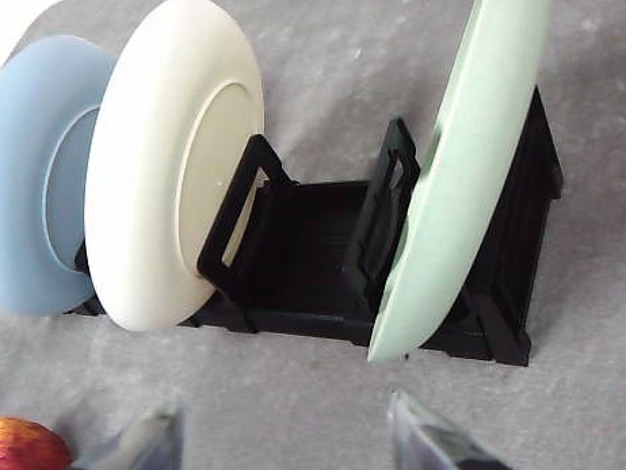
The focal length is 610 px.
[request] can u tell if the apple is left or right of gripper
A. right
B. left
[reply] B. left
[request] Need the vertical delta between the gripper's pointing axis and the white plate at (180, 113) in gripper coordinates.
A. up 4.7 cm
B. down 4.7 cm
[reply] A. up 4.7 cm
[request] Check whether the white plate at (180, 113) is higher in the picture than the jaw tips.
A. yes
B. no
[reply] A. yes
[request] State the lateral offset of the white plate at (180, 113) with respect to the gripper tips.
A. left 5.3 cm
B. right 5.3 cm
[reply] A. left 5.3 cm
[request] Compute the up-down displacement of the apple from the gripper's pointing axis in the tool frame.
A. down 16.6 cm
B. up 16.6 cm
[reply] A. down 16.6 cm
